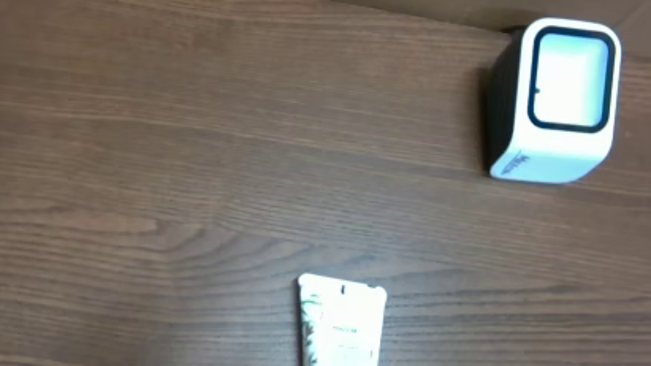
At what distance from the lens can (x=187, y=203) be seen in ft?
1.419

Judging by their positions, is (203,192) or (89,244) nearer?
(89,244)

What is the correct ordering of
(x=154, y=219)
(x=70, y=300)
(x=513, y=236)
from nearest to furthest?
(x=70, y=300) < (x=154, y=219) < (x=513, y=236)

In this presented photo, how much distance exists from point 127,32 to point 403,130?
0.908 ft

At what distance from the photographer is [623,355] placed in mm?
463

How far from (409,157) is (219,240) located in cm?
19.2

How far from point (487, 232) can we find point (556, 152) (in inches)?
3.47

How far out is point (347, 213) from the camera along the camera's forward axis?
0.459m

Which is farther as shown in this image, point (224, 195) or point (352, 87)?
point (352, 87)

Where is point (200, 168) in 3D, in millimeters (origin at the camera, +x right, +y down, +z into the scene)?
(-110, -12, 446)

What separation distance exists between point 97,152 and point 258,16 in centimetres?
20.6

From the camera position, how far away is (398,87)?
1.689 ft

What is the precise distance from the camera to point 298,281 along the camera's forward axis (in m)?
0.426

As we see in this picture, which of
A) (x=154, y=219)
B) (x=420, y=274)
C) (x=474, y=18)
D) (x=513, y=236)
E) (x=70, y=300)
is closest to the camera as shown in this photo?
(x=70, y=300)

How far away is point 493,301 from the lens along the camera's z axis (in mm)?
457

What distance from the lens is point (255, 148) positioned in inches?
18.24

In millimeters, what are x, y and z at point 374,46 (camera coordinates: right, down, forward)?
(47, -134, 526)

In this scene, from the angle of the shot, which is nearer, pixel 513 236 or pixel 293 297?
pixel 293 297

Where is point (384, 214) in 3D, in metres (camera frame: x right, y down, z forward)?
(0.051, 0.029, 0.465)

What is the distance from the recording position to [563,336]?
458 mm

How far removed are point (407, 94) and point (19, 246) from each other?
14.74 inches

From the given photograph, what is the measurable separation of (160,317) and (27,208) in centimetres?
14.5

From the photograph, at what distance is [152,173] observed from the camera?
0.436 m
